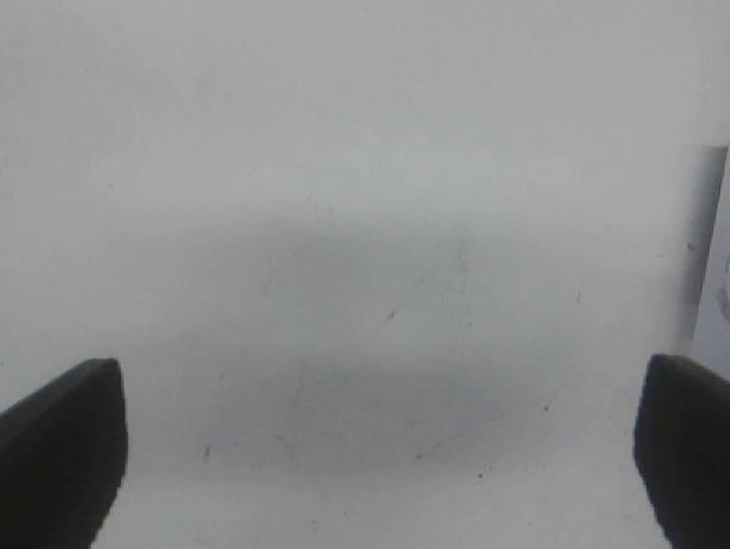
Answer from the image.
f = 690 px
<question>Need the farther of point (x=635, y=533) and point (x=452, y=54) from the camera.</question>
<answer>Point (x=635, y=533).</answer>
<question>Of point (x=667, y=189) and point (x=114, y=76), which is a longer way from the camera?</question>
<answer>Point (x=667, y=189).</answer>
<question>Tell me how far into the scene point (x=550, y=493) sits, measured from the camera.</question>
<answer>About 28.8cm.</answer>
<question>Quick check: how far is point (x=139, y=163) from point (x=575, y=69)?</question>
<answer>About 15.2cm.</answer>
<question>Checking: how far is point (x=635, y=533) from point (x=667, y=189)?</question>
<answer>About 15.0cm.</answer>
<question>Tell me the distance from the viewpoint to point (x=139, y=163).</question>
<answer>About 22.1cm.</answer>
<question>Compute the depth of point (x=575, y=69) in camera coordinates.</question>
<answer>About 23.8cm.</answer>
